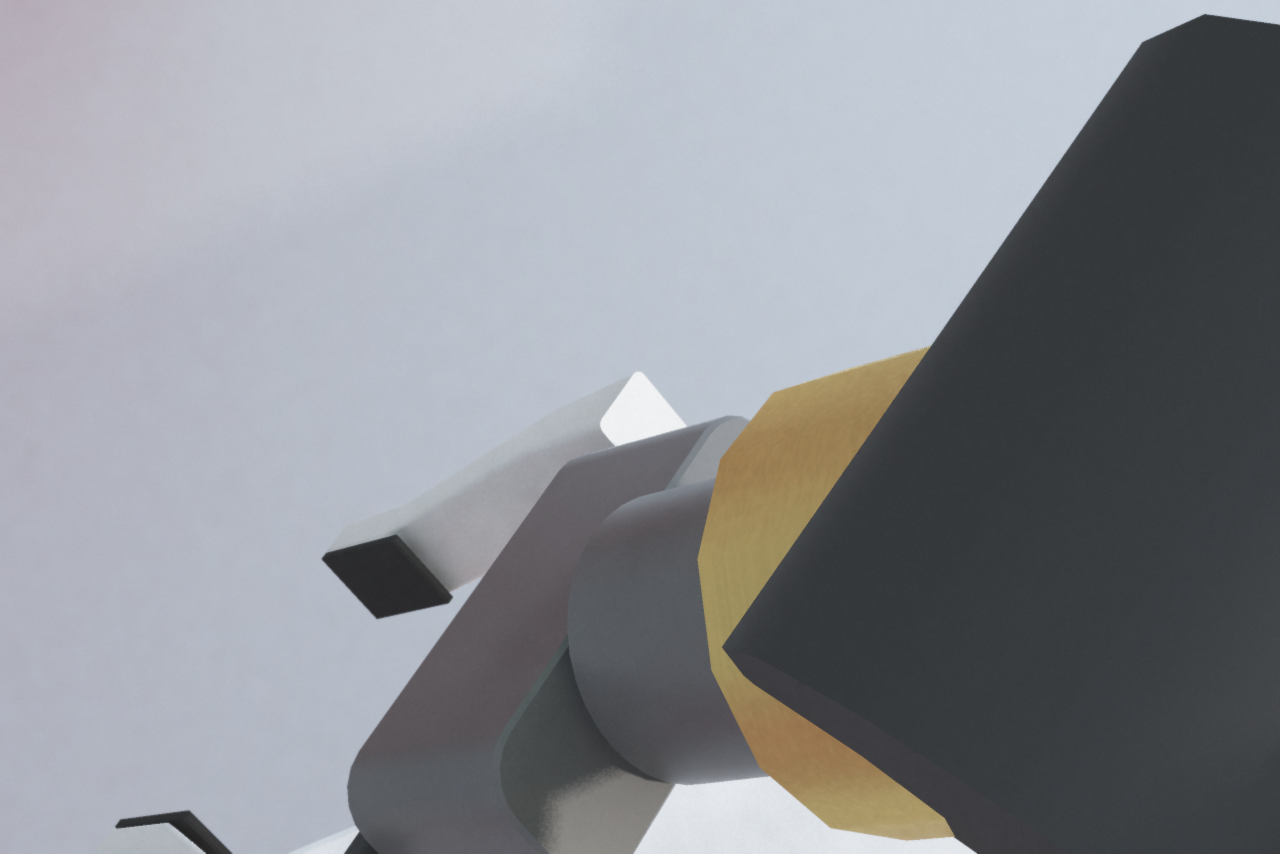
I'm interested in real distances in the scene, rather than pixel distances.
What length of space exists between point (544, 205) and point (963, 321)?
1.25 meters

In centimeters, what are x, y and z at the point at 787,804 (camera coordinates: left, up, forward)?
(-4.9, -12.5, 82.4)

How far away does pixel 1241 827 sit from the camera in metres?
0.30

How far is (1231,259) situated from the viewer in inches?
12.41

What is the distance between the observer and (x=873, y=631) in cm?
31.6

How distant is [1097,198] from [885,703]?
3.01 inches

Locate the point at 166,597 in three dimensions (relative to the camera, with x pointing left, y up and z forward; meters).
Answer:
(0.294, -0.106, 1.546)

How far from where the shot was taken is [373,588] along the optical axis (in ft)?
1.84

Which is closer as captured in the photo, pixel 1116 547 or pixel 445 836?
pixel 1116 547

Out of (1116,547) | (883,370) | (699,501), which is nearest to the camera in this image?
(1116,547)

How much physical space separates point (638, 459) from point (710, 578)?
9.1 centimetres

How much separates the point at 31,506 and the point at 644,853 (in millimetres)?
832

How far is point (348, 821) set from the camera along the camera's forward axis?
152.4cm

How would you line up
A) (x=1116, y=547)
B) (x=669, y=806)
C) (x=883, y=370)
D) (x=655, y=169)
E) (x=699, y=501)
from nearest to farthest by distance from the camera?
(x=1116, y=547)
(x=883, y=370)
(x=699, y=501)
(x=669, y=806)
(x=655, y=169)

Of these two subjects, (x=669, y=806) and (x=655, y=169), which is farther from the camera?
(x=655, y=169)

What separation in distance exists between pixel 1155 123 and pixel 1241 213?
0.078 feet

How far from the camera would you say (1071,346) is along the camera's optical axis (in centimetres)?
32.1

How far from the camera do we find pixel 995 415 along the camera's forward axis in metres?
0.32

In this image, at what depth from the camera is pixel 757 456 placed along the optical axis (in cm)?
38.1

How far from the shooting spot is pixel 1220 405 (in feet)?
1.01

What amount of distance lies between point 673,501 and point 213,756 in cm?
115.8

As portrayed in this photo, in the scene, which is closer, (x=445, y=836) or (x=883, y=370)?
(x=883, y=370)

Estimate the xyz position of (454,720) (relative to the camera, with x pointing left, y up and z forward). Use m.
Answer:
(0.032, -0.051, 0.430)
